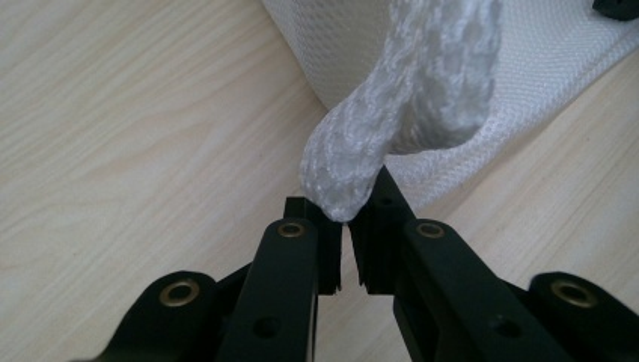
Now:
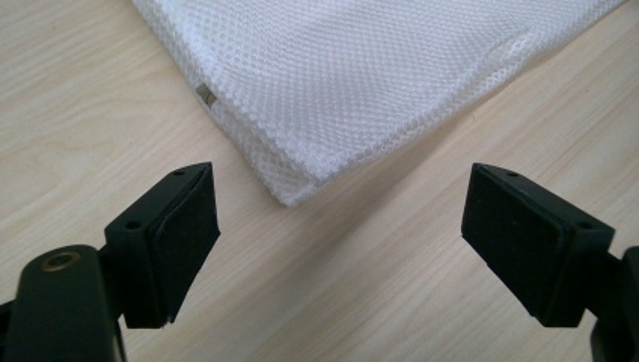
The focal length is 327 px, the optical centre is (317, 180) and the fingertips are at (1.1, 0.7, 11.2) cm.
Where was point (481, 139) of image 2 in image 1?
[473, 209]
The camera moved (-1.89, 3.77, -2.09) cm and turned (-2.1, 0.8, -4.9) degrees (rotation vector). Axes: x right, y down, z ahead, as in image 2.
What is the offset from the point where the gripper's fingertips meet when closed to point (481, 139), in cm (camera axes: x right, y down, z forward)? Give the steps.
Match in image 1: (473, 209)
Lens distortion: small
Corrected for the turn = (473, 209) rotated by (2.1, -0.8, 4.9) degrees = (464, 210)
Shift in y = 210 - 139 = 71 px
Pixels from centre = 210 - 180 = 30 px
Depth = (focal length * move down - pixels from centre * move ahead) / shift = (327 * 3.77 - 30 * (-2.09)) / 71 = (1232.79 - (-62.7)) / 71 = 1295.49 / 71 = 18.2 cm
Right of the camera = (x - centre x) * depth / focal length = (481 - 317) * 18.2 / 327 = 9.1 cm
Down from the camera = (y - centre y) * depth / focal length = (139 - 180) * 18.2 / 327 = -2.3 cm
Offset = (right, down, depth) - fingertips = (9.1, -2.3, 18.2) - (1.1, 0.7, 11.2) = (8.0, -3.0, 7.0) cm
Between the fingers? no
